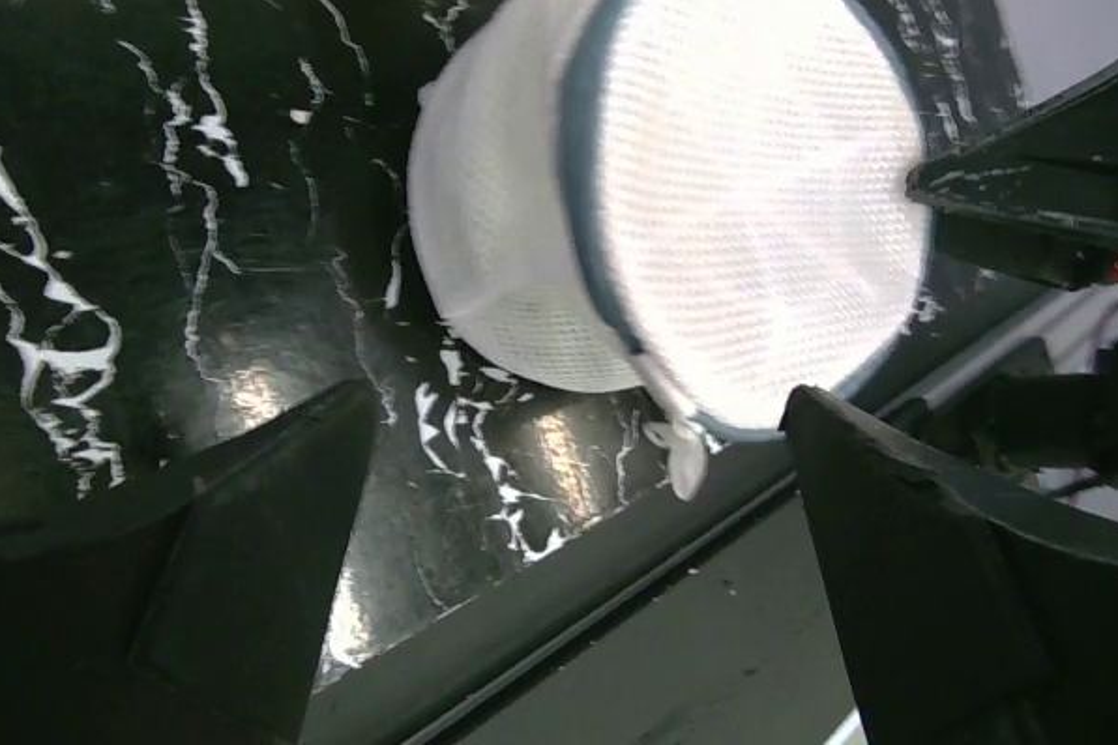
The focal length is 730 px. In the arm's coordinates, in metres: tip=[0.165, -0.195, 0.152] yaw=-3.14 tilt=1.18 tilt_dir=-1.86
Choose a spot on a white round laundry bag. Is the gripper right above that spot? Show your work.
White round laundry bag: pixel (667, 150)
Where the gripper would land: (355, 426)
Offset right in the image ≈ 0.036 m
Offset up in the image ≈ 0.069 m
Image right, in the arm's axes = (cos(yaw), sin(yaw)) = (cos(-3.14), sin(-3.14)) = (-1.000, -0.002)
Image up, in the arm's axes = (-sin(yaw), cos(yaw)) = (0.002, -1.000)
Move = offset right · image right + offset up · image up = 0.036 · (-1.000, -0.002) + 0.069 · (0.002, -1.000) = (-0.036, -0.069) m
New position = tip + move = (0.165, -0.195) + (-0.036, -0.069) = (0.129, -0.264) m
Distance to move = √((-0.036)² + (-0.069)²) = 0.078 m
Lined up (within 0.02 m)? 0.078 ≥ 0.02, so no
